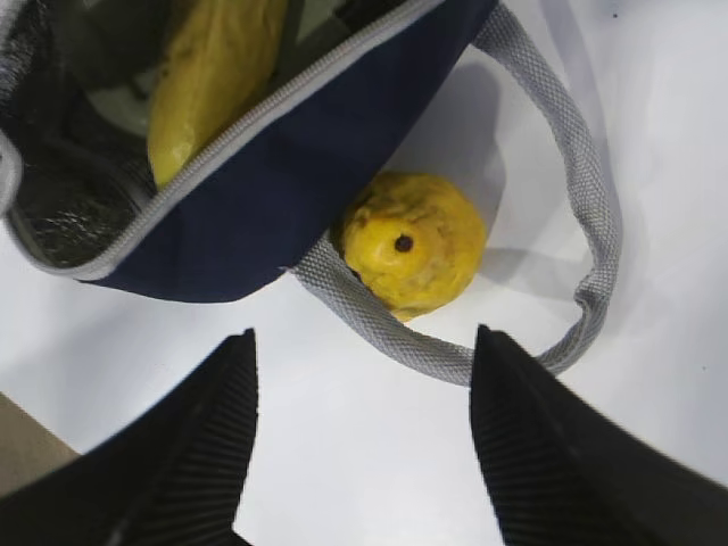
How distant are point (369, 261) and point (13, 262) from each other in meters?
0.309

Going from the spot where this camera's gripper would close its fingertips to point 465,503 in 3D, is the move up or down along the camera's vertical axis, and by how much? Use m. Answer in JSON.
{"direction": "down", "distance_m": 0.105}

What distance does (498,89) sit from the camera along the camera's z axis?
27.0 cm

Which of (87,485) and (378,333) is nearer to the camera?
(87,485)

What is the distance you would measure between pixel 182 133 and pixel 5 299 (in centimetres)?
28.1

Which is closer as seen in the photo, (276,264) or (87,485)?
(87,485)

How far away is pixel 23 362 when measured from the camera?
39.5 cm

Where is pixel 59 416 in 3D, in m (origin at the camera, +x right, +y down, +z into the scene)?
(-0.211, 0.113, 0.386)

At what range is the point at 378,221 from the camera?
0.209 m

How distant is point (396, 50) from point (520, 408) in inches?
5.28

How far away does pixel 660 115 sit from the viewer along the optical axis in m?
0.249

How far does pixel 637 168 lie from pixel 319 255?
148 millimetres

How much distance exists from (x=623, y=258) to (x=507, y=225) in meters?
0.054

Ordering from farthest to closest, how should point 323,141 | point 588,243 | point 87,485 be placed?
point 588,243, point 323,141, point 87,485

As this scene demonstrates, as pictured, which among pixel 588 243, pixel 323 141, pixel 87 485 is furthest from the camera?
pixel 588 243

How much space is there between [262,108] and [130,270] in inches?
2.90

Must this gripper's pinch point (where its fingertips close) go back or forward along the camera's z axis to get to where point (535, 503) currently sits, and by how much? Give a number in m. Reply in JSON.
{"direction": "back", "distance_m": 0.037}

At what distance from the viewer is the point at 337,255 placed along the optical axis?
0.730 ft

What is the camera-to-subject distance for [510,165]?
0.887 ft

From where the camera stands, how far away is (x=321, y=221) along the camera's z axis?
21.7 cm

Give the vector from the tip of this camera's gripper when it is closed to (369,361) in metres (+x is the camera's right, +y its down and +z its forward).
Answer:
(0.003, 0.034, 0.183)

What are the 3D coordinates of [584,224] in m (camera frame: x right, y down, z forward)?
(0.096, -0.012, 0.247)

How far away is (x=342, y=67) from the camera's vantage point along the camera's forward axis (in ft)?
0.598

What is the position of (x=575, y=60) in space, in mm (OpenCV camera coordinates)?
(96, -88, 259)

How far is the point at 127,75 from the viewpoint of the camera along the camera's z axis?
26.7cm

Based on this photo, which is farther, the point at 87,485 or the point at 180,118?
the point at 180,118

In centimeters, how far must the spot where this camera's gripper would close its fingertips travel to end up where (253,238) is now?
10.1
